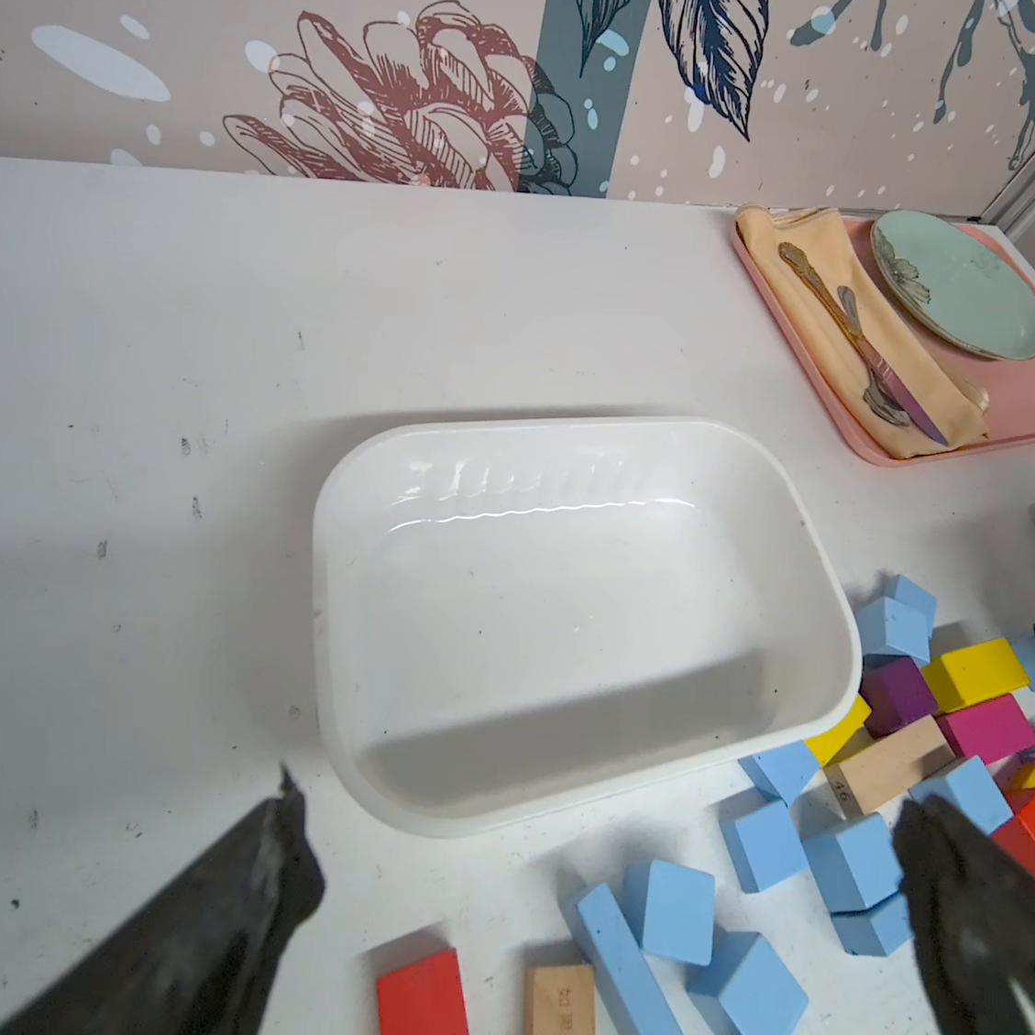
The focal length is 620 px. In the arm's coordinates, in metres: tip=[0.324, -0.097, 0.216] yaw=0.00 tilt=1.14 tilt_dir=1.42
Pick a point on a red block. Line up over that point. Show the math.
Red block: at (410, 998)
Going straight down, the gripper lands at: (450, 914)
Gap right in the picture ≈ -0.013 m
Gap up in the picture ≈ -0.025 m
Picture right, in the arm's axes = (cos(yaw), sin(yaw)) = (cos(0.00), sin(0.00)) = (1.000, 0.000)
Picture up, in the arm's axes = (-sin(yaw), cos(yaw)) = (0.000, 1.000)
Move = gap right × picture right + gap up × picture up = -0.013 × (1.000, 0.000) + (-0.025) × (0.000, 1.000) = (-0.013, -0.025) m
Goal = tip + move = (0.324, -0.097) + (-0.013, -0.025) = (0.311, -0.122) m
Distance to move = √((-0.013)² + (-0.025)²) = 0.028 m
Already lined up (within 0.02 m)? 0.028 ≥ 0.02, so no
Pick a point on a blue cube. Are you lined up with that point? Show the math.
Blue cube: at (666, 891)
Going straight down, the gripper lands at: (450, 914)
Gap right in the picture ≈ 0.083 m
Gap up in the picture ≈ 0.006 m
Picture right, in the arm's axes = (cos(yaw), sin(yaw)) = (cos(0.00), sin(0.00)) = (1.000, 0.000)
Picture up, in the arm's axes = (-sin(yaw), cos(yaw)) = (0.000, 1.000)
Move = gap right × picture right + gap up × picture up = 0.083 × (1.000, 0.000) + 0.006 × (0.000, 1.000) = (0.083, 0.006) m
Goal = tip + move = (0.324, -0.097) + (0.083, 0.006) = (0.407, -0.091) m
Distance to move = √(0.083² + 0.006²) = 0.083 m
Lined up (within 0.02 m)? 0.083 ≥ 0.02, so no
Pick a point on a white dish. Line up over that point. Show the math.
White dish: at (587, 620)
Going straight down, the gripper lands at: (450, 914)
Gap right in the picture ≈ 0.055 m
Gap up in the picture ≈ 0.124 m
Picture right, in the arm's axes = (cos(yaw), sin(yaw)) = (cos(0.00), sin(0.00)) = (1.000, 0.000)
Picture up, in the arm's axes = (-sin(yaw), cos(yaw)) = (0.000, 1.000)
Move = gap right × picture right + gap up × picture up = 0.055 × (1.000, 0.000) + 0.124 × (0.000, 1.000) = (0.055, 0.124) m
Goal = tip + move = (0.324, -0.097) + (0.055, 0.124) = (0.379, 0.027) m
Distance to move = √(0.055² + 0.124²) = 0.136 m
Already lined up (within 0.02 m)? 0.136 ≥ 0.02, so no
